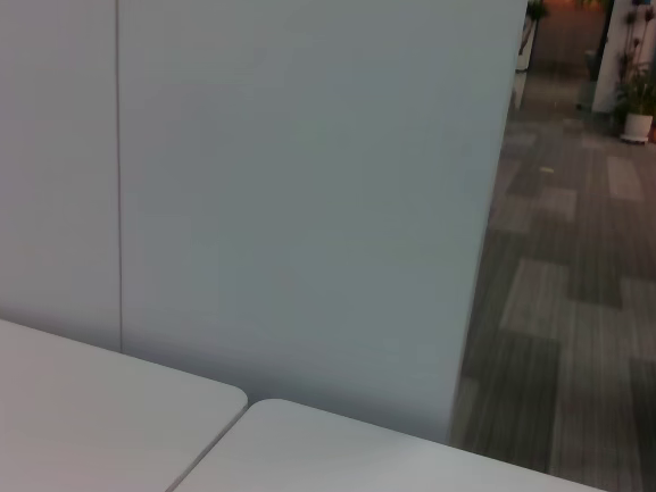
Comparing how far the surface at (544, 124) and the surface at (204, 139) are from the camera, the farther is the surface at (544, 124).
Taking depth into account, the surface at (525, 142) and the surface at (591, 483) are 446.5 centimeters apart.
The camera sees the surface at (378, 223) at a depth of 65.9 centimeters.
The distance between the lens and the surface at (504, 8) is 56.3 centimeters.
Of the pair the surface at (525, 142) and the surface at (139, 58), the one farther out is the surface at (525, 142).
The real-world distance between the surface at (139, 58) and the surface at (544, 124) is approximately 641.9 centimeters.
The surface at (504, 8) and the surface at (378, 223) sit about 21.6 centimeters from each other.
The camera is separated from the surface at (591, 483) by 173.0 centimeters.
